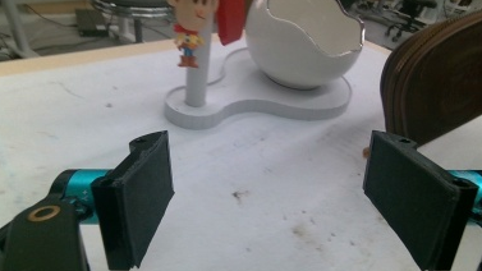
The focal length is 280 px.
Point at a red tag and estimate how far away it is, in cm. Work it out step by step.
Location: (232, 14)
Opposite edges: (217, 19), (244, 19)
Apparent size = 244 − 217 = 27 px
Real size ≈ 2.3 cm
Depth = focal length × real size ÷ apparent size = 280 × 2.3 ÷ 27 = 23.9 cm
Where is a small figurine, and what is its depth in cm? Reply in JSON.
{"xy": [193, 4], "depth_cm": 17.6}
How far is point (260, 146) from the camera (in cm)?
25.6
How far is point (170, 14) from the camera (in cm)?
98.8
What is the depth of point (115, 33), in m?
1.774
